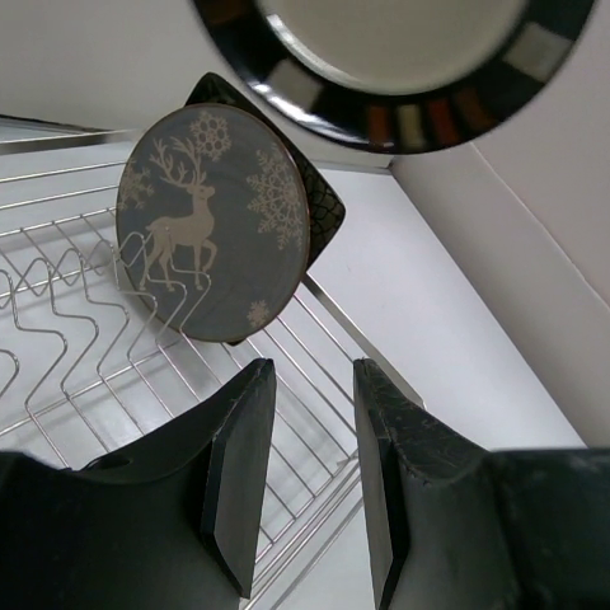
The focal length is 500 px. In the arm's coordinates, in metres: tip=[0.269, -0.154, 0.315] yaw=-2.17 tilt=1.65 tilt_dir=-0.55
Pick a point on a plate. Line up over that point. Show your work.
Plate: at (210, 202)
Where the gripper would land: (105, 603)
Gap right in the picture ≈ -0.024 m (measured parallel to the ground, though from here the point appears right of the landing spot)
Gap up in the picture ≈ 0.291 m
Picture right, in the arm's axes = (cos(yaw), sin(yaw)) = (cos(-2.17), sin(-2.17)) = (-0.564, -0.826)
Picture up, in the arm's axes = (-sin(yaw), cos(yaw)) = (0.826, -0.564)
Move = gap right × picture right + gap up × picture up = -0.024 × (-0.564, -0.826) + 0.291 × (0.826, -0.564) = (0.254, -0.144) m
Goal = tip + move = (0.269, -0.154) + (0.254, -0.144) = (0.523, -0.298) m
Distance to move = √(0.254² + (-0.144)²) = 0.292 m
Already lined up (within 0.02 m)? 0.292 ≥ 0.02, so no
